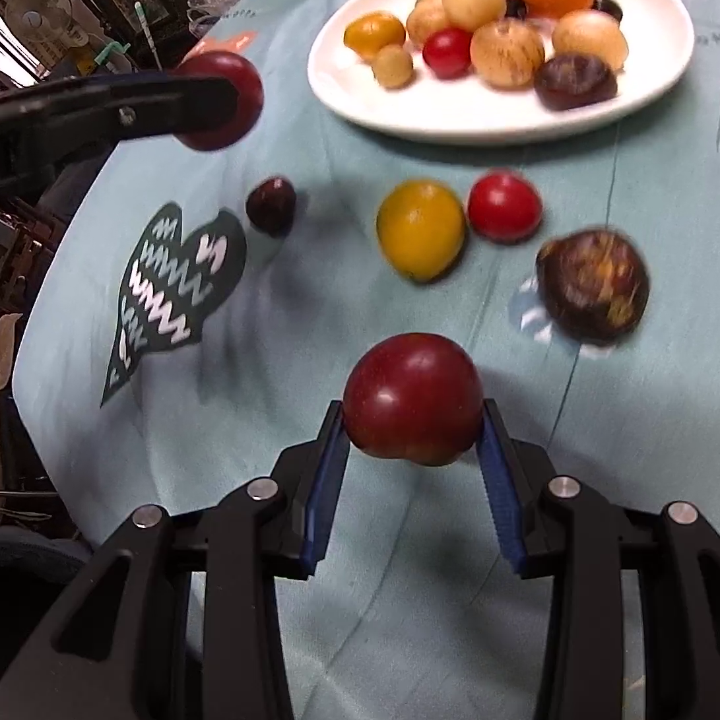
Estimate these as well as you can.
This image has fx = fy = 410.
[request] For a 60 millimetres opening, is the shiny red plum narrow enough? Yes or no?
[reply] yes
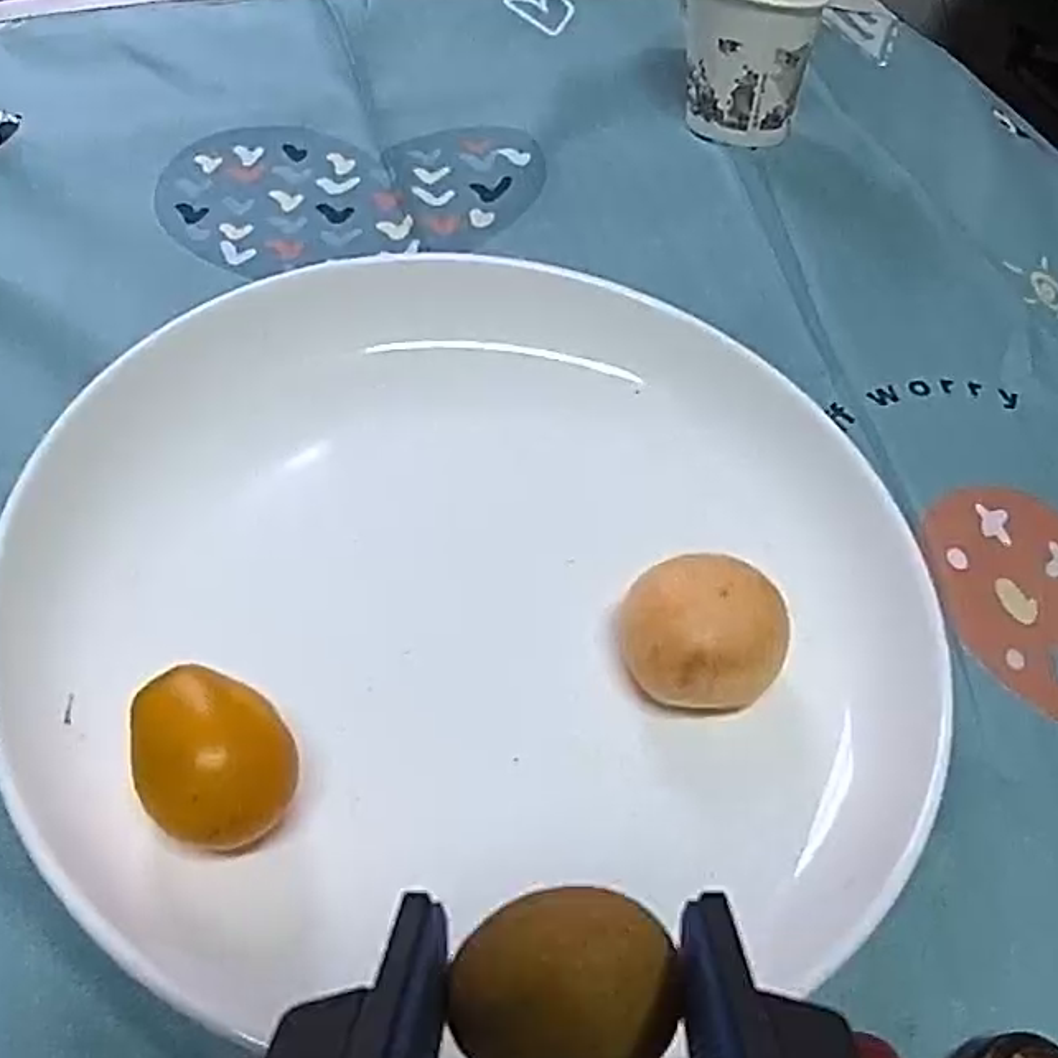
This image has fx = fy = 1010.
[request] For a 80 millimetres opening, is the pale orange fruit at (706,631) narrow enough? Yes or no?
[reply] yes
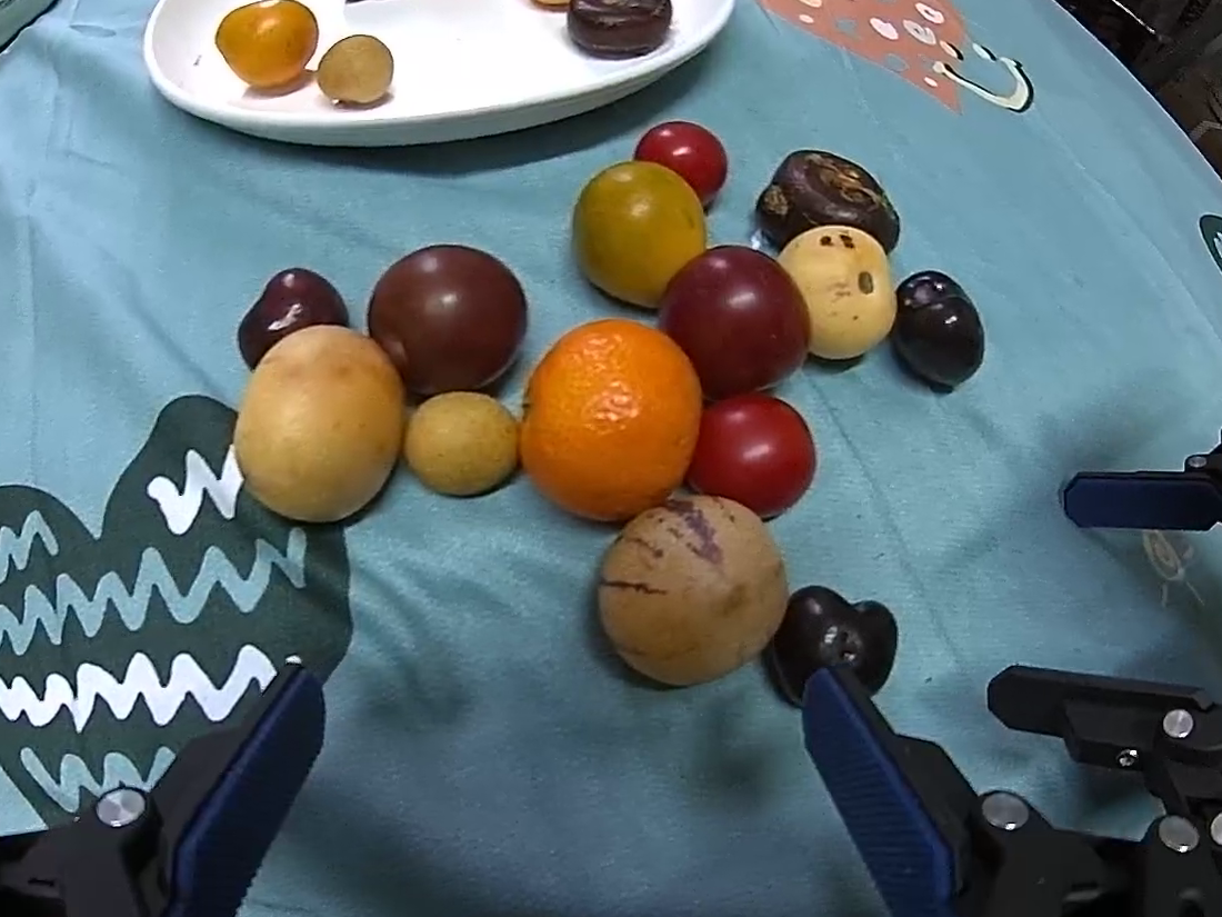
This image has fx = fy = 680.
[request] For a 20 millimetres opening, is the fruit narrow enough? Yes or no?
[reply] no
